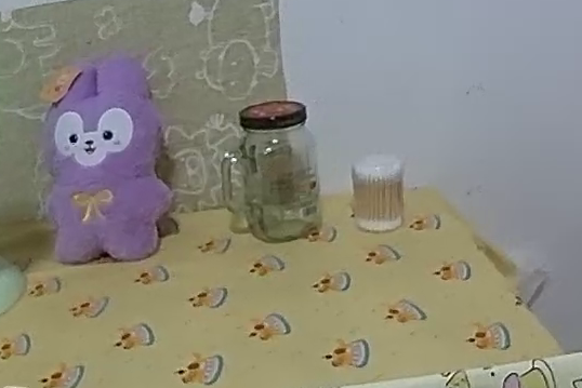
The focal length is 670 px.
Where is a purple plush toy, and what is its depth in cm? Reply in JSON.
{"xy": [108, 201], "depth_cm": 69.5}
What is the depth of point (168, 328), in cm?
58.6
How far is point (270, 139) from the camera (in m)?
0.690
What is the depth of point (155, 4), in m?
0.731
